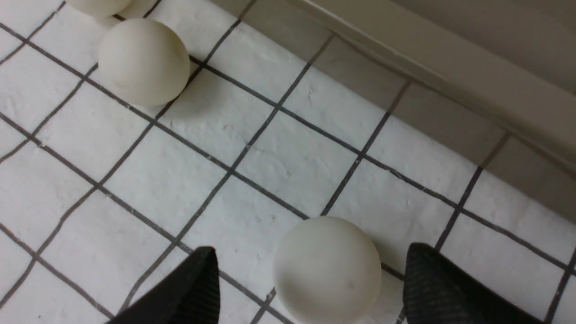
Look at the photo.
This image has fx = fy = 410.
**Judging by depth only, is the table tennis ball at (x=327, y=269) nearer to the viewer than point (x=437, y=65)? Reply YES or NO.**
NO

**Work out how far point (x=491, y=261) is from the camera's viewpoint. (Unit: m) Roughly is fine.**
0.17 metres

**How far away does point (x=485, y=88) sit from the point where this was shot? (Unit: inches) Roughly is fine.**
4 inches

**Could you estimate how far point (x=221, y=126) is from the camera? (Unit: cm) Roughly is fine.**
20 centimetres

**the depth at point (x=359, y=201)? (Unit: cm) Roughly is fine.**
18 centimetres

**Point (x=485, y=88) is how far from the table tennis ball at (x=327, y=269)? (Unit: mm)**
74 millimetres

